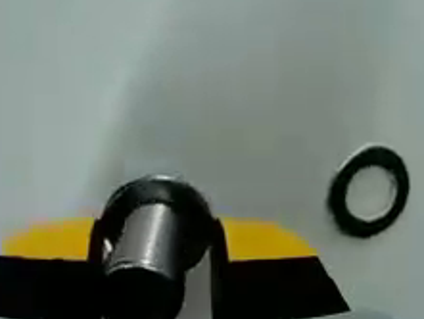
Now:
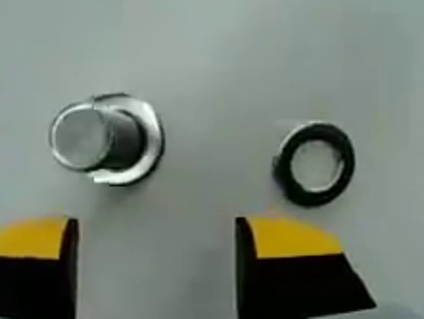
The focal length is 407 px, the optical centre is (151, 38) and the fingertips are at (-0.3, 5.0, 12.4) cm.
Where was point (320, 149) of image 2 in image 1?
[375, 175]
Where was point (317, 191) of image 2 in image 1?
[371, 220]
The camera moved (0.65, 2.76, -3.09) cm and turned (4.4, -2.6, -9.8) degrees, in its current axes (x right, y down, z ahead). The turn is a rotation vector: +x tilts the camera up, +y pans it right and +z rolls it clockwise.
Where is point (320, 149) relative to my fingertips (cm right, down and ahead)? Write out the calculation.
Match in image 1: (375, 175)
Lens distortion: too large to triangulate
Estimated depth ≈ 15.7 cm
Right of the camera ≈ 7.1 cm
Down from the camera ≈ 4.7 cm
Offset = (right, down, depth) - fingertips = (7.1, 4.7, 15.7) - (-0.3, 5.0, 12.4) = (7.4, -0.3, 3.3) cm
Is that point where the fingertips would close? no
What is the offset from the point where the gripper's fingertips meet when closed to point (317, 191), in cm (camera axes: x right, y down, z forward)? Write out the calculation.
Match in image 1: (371, 220)
Lens distortion: too large to triangulate
Estimated depth ≈ 15.1 cm
Right of the camera ≈ 6.9 cm
Down from the camera ≈ 6.3 cm
Offset = (right, down, depth) - fingertips = (6.9, 6.3, 15.1) - (-0.3, 5.0, 12.4) = (7.2, 1.3, 2.7) cm
Is that point where the fingertips would close? no
